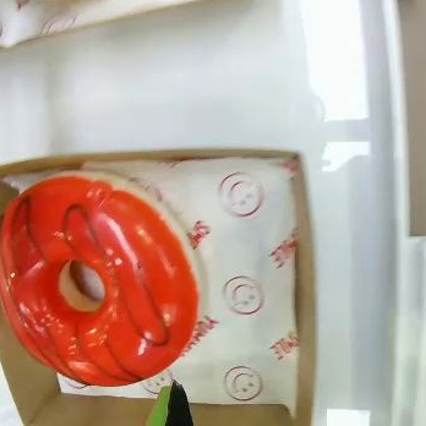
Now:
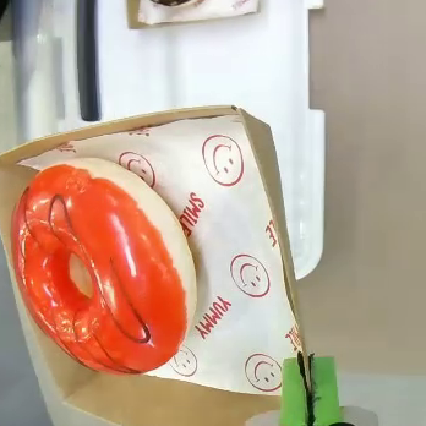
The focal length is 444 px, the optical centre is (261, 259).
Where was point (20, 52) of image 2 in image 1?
out of view
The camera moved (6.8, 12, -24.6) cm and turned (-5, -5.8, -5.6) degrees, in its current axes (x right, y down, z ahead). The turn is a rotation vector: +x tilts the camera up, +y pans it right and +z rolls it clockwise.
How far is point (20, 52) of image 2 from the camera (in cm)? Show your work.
Same point in image 1: out of view, so can't triangulate
Estimated depth ≈ 40.5 cm
